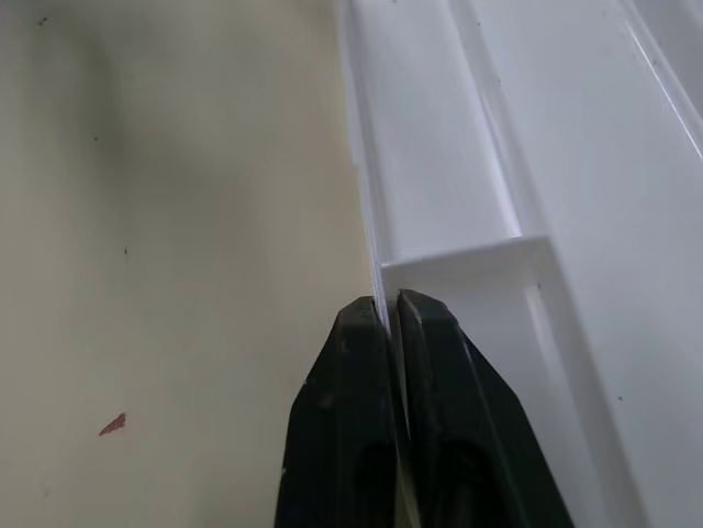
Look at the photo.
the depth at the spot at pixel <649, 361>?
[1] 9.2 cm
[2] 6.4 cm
[1] 9.2 cm
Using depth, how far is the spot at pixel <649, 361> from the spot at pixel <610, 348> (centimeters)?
0.8 cm.
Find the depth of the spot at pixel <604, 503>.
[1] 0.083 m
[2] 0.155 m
[1] 0.083 m
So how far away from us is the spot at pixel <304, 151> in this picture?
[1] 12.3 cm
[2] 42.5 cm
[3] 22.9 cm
[1] 12.3 cm
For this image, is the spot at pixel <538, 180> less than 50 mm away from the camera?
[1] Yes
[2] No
[2] No
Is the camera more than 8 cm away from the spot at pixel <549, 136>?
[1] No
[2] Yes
[2] Yes
